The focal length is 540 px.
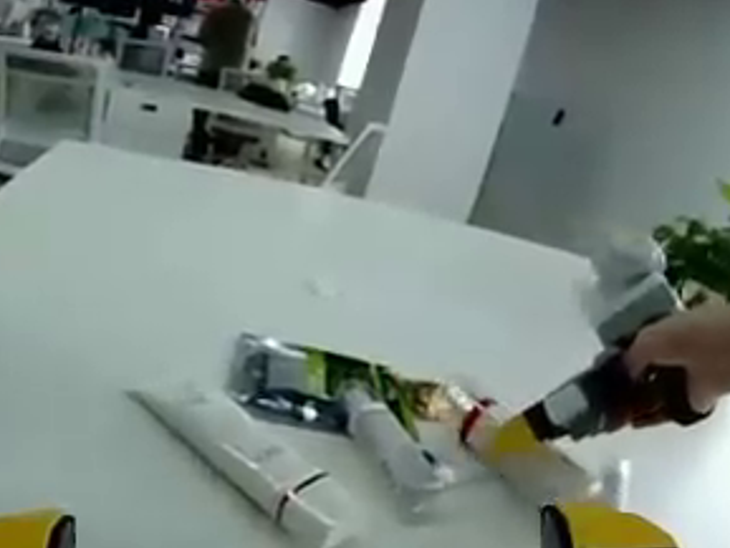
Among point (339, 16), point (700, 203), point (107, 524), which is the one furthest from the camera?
point (339, 16)

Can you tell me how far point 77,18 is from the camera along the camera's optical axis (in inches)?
155.32

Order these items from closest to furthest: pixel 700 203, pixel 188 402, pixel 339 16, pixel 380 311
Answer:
pixel 188 402 < pixel 380 311 < pixel 700 203 < pixel 339 16

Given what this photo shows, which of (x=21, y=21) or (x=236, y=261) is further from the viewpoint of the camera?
(x=21, y=21)

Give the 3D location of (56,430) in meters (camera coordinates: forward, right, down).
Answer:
(0.299, -0.200, 0.105)

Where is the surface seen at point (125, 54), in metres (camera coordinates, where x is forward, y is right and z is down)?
(3.665, -1.861, -1.751)

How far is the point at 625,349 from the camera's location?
13.55 inches

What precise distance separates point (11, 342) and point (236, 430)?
0.674ft

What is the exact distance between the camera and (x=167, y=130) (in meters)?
2.26

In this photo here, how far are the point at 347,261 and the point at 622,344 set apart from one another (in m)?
0.51

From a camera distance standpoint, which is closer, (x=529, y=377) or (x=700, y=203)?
(x=529, y=377)

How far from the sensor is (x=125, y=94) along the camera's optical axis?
6.970ft

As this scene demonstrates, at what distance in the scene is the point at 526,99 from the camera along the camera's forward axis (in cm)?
380.2

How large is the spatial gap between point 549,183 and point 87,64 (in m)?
2.95

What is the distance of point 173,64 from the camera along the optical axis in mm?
4042

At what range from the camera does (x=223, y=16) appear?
3996 millimetres

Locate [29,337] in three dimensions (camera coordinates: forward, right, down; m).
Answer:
(0.376, -0.275, 0.053)

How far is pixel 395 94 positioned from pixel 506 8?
35.44 inches

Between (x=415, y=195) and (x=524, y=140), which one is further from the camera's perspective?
(x=524, y=140)

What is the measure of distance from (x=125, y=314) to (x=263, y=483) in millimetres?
247

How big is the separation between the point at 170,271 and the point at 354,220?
0.53 m

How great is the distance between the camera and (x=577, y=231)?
126.90 inches

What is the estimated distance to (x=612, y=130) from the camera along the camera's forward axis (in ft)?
9.97
